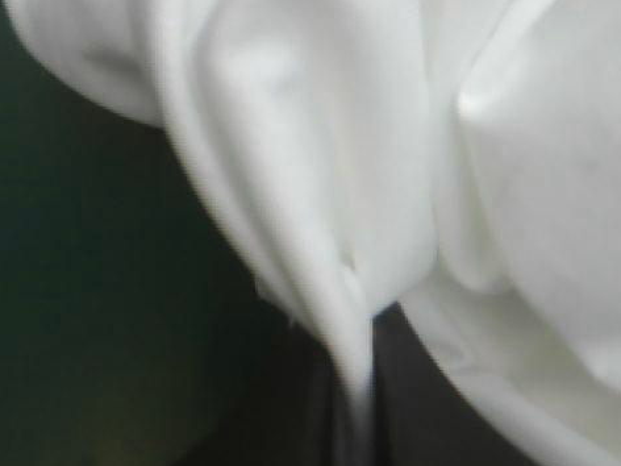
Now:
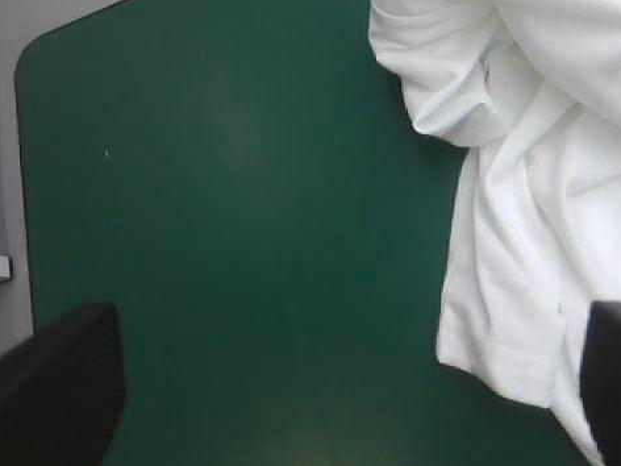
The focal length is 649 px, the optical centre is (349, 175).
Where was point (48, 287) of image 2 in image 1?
out of view
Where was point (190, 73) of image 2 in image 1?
out of view
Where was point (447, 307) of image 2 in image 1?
out of view
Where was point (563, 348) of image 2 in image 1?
out of view
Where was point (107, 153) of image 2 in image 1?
out of view
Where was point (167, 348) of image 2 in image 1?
out of view
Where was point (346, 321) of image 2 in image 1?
out of view
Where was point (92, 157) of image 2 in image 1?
out of view
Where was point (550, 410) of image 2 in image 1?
out of view
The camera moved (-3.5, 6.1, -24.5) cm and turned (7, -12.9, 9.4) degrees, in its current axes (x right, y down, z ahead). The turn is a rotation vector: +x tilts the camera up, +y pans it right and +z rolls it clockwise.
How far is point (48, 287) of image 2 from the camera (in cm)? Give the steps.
Match in image 1: out of view, so can't triangulate
Depth by eye ≈ 48.2 cm
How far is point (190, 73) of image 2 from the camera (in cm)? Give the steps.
Match in image 1: out of view, so can't triangulate
Depth by eye ≈ 48.8 cm
